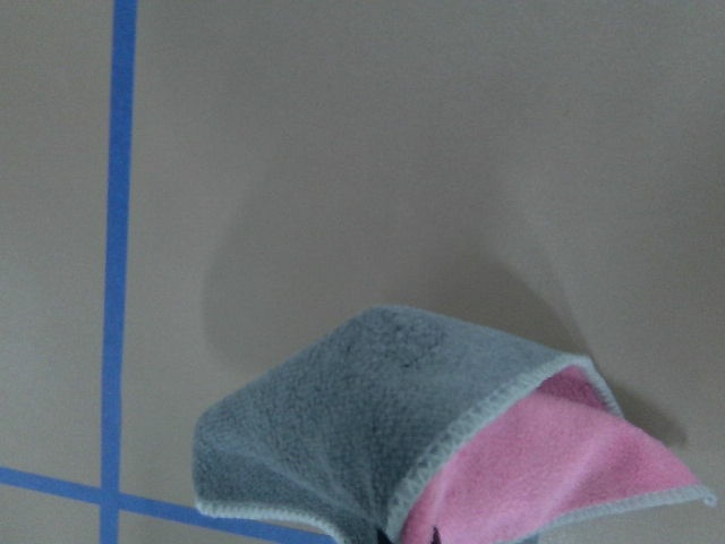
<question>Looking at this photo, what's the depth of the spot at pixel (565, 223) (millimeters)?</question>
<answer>208mm.</answer>
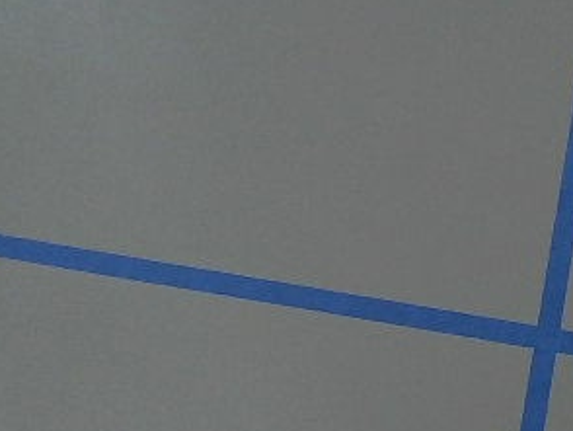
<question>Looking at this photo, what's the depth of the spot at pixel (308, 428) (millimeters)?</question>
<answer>388mm.</answer>
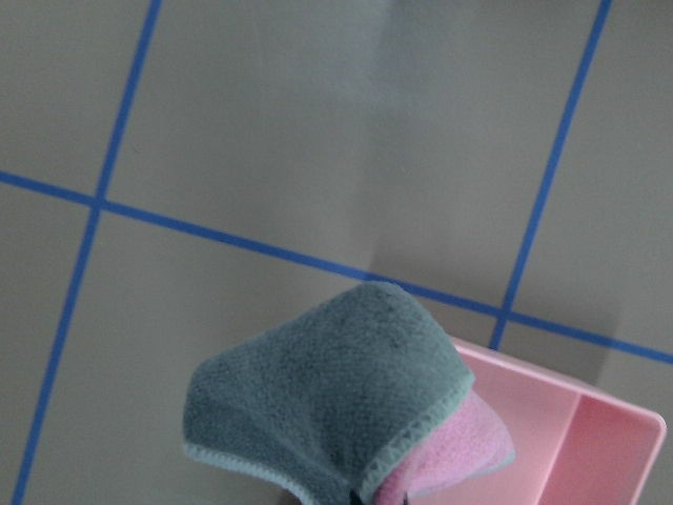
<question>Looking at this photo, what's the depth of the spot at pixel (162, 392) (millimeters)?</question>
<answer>469mm.</answer>
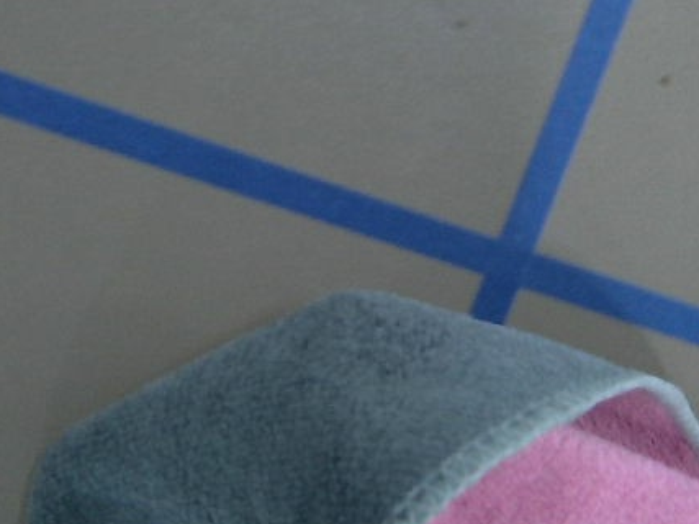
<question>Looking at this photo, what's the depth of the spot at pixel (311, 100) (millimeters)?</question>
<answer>180mm.</answer>
